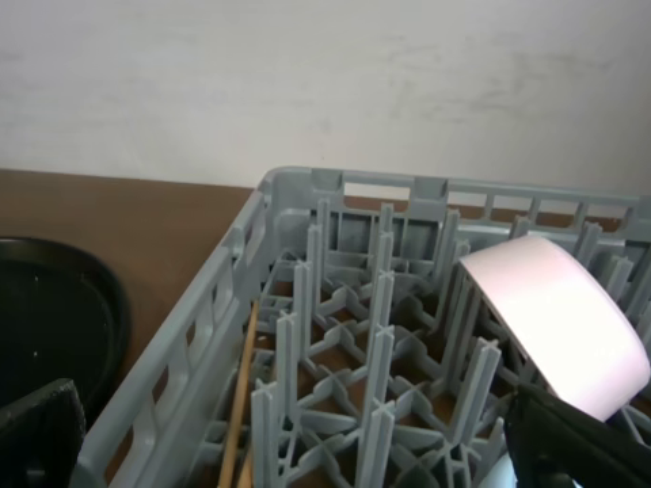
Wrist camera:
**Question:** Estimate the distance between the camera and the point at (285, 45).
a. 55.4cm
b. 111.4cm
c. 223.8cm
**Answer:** a. 55.4cm

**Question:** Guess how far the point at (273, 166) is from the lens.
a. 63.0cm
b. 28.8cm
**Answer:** a. 63.0cm

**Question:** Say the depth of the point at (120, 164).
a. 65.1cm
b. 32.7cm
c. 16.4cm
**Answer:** a. 65.1cm

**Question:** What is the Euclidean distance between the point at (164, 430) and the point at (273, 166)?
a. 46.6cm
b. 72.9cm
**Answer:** a. 46.6cm

